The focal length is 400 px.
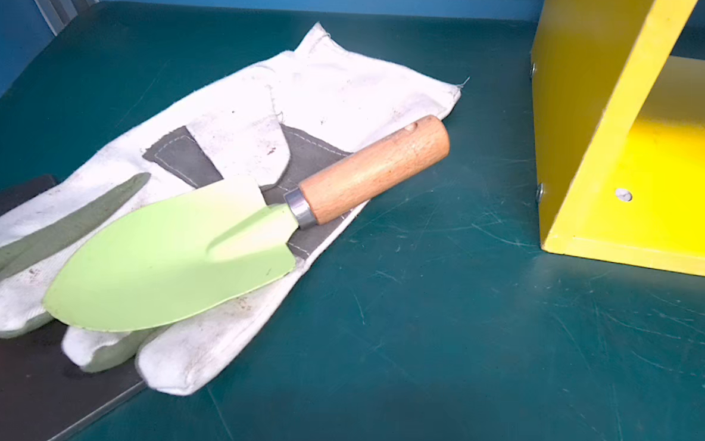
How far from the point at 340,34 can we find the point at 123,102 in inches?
6.61

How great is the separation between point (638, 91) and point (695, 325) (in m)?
0.113

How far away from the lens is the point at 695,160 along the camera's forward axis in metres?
0.220

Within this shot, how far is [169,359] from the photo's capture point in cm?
17.0

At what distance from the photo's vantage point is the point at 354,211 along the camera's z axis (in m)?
0.222

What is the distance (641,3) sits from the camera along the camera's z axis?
127mm

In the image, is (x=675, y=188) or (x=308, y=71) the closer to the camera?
(x=675, y=188)

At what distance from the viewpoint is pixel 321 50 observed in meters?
0.318

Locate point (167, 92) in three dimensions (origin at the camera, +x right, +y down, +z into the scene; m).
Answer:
(-0.125, -0.082, 0.313)

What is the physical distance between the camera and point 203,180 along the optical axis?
0.231 m

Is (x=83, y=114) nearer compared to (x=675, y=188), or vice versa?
(x=675, y=188)

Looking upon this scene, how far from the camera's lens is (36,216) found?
22.7cm

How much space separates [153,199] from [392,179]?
0.122 m

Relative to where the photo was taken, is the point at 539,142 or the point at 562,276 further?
the point at 539,142

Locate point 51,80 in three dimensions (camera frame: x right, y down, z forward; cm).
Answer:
(-20.7, -9.0, 33.1)

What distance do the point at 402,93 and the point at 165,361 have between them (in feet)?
0.679

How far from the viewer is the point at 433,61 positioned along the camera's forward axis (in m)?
0.323

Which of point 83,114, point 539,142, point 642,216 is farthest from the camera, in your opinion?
point 83,114

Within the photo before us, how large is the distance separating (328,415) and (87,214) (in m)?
0.154

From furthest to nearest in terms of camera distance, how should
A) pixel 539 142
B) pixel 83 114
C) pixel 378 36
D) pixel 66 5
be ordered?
1. pixel 66 5
2. pixel 378 36
3. pixel 83 114
4. pixel 539 142

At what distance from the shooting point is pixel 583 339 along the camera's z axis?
0.168 meters

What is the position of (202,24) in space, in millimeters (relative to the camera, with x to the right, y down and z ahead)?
(-120, -151, 375)

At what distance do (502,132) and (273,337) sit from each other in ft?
0.619
